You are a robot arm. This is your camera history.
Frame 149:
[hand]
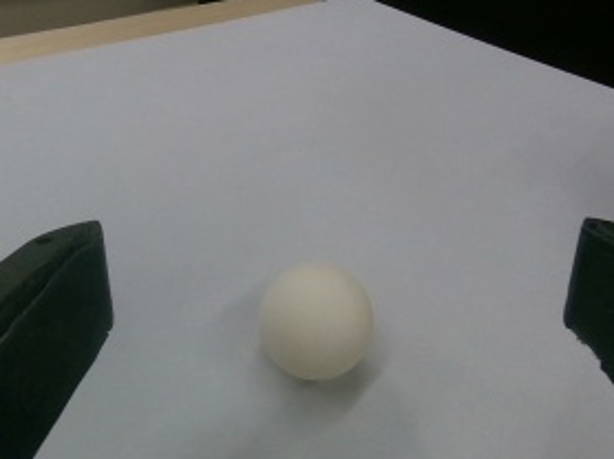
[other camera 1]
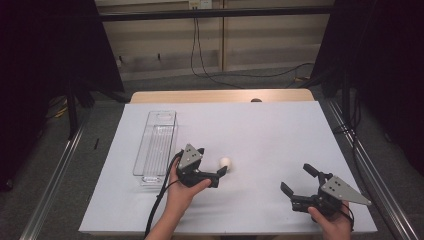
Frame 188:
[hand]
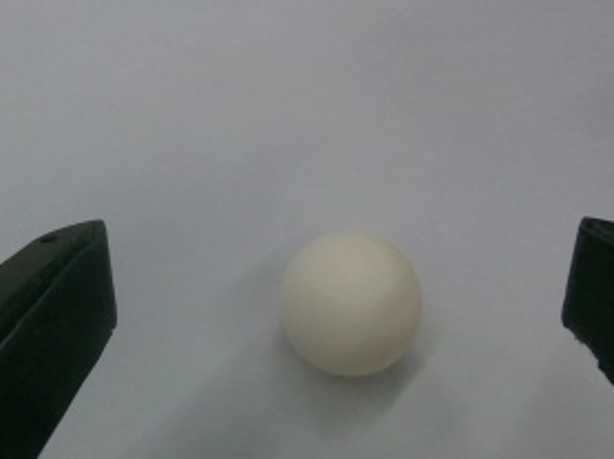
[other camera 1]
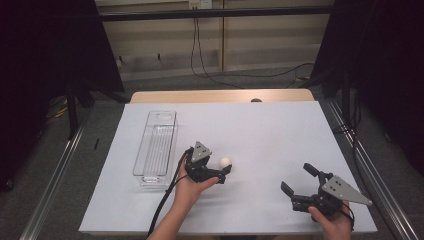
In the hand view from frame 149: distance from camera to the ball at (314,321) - 15.2 cm
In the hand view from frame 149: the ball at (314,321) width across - 3.8 cm
